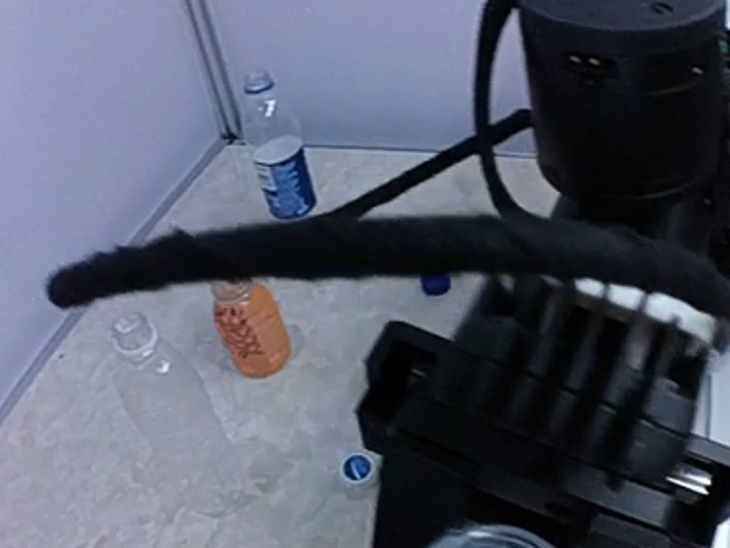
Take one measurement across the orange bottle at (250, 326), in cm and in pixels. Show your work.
Real span ≈ 6.2 cm
Edge pixels: (221, 340), (279, 314)
Span in the image = √((279 − 221)² + (340 − 314)²) = 64 px
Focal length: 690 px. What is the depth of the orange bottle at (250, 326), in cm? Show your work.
Distance = focal length × real span / span in the image = 690 × 6.2 / 64 = 66.8 cm
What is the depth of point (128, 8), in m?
0.83
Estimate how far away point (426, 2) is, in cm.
87.2
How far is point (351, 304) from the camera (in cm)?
73.4
